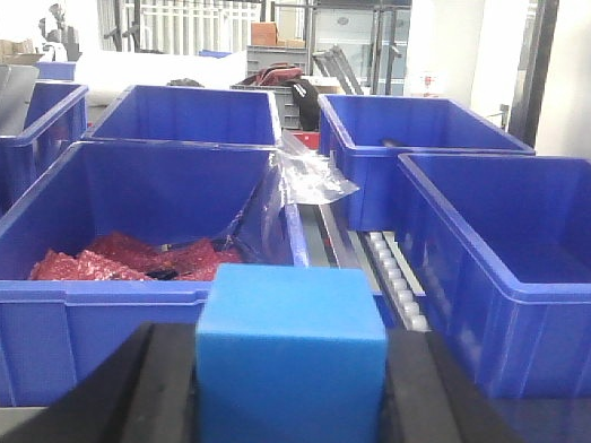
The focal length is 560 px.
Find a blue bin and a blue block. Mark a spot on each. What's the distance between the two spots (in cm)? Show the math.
Blue bin: pixel (524, 248), depth ≈ 101.0 cm
Blue block: pixel (293, 344), depth ≈ 9.3 cm
Gap across the image ≈ 45.3 cm
Depth gap = 101.0 - 9.3 = 91.7 cm
Total distance = sqrt(gap across the image^2 + depth gap^2) = sqrt(45.3^2 + 91.7^2) = 102.3 cm
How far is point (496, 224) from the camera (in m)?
1.005
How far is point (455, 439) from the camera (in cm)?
8.0
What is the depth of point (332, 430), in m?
0.102
